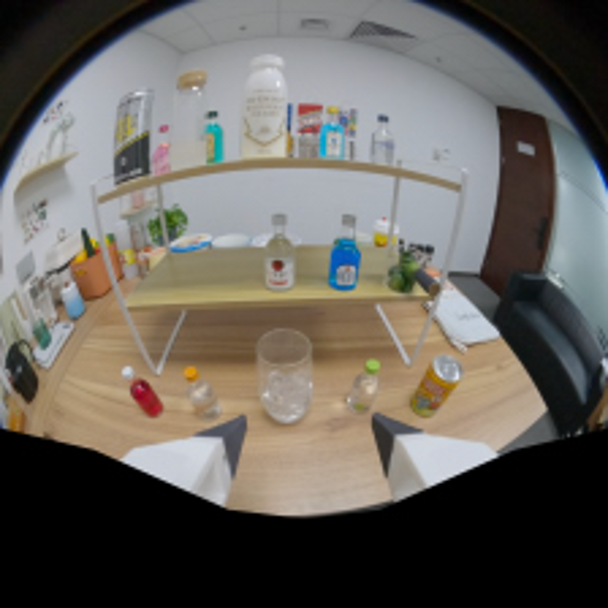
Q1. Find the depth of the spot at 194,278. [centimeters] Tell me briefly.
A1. 34.5 cm.

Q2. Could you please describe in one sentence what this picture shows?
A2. A fisheye view from between two gripper jaws shows a wooden table with a clear glass, small bottles and a can in front of a two-tier shelf holding more bottles, with a dark sofa and a brown door to the right.

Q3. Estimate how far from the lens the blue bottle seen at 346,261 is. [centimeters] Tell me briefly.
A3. 29.3 cm.

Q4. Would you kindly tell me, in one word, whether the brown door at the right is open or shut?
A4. Shut

